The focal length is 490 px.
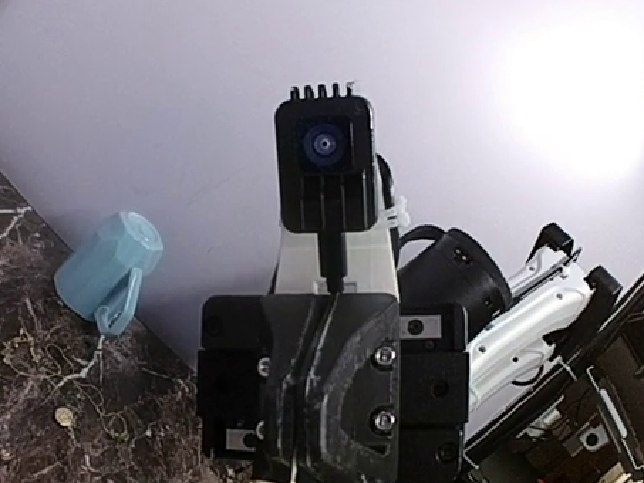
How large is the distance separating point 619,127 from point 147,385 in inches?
27.93

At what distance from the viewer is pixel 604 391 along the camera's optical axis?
622 millimetres

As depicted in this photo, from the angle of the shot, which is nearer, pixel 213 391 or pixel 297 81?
pixel 213 391

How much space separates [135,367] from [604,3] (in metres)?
0.789

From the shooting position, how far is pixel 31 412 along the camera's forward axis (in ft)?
1.036

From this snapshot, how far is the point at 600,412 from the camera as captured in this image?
2.068 feet

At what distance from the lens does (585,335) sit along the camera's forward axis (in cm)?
41.3

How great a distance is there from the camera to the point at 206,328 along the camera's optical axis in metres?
0.175

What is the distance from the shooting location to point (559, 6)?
0.578 metres

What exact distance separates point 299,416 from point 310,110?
0.111m

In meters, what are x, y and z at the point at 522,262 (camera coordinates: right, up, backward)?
(0.280, -0.028, -0.644)

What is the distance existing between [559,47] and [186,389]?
660mm

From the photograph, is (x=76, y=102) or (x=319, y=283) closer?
(x=319, y=283)

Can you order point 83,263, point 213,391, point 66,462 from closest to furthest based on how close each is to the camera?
point 213,391 < point 66,462 < point 83,263

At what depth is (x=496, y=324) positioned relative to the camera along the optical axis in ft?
1.121

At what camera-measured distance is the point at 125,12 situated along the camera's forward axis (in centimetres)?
56.8

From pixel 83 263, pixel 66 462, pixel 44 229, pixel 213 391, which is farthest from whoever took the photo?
pixel 44 229

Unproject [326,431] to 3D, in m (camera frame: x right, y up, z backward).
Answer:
(0.001, -0.038, -0.093)

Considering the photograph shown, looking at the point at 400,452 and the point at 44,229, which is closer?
the point at 400,452

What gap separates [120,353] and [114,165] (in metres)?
0.262

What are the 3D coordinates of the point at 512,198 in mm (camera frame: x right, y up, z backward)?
(259, 58, -628)

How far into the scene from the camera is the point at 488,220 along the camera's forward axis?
0.632 m

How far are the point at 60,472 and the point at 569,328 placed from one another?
0.449 metres
